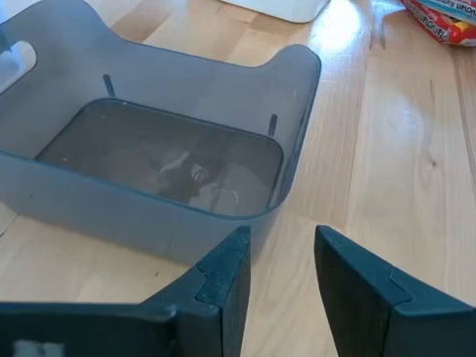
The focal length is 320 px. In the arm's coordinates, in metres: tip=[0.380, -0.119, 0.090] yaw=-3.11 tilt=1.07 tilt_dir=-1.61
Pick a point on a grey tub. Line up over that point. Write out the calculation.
Grey tub: at (151, 158)
Going straight down, the gripper lands at: (250, 324)
Gap right in the image ≈ -0.077 m
Gap up in the image ≈ 0.118 m
Image right, in the arm's axes = (cos(yaw), sin(yaw)) = (cos(-3.11), sin(-3.11)) = (-1.000, -0.032)
Image up, in the arm's axes = (-sin(yaw), cos(yaw)) = (0.032, -1.000)
Move = gap right · image right + gap up · image up = -0.077 · (-1.000, -0.032) + 0.118 · (0.032, -1.000) = (0.081, -0.116) m
New position = tip + move = (0.380, -0.119) + (0.081, -0.116) = (0.461, -0.235) m
Distance to move = √(0.081² + (-0.116)²) = 0.141 m
Lined up before the move (within 0.02 m)? 0.141 ≥ 0.02, so no
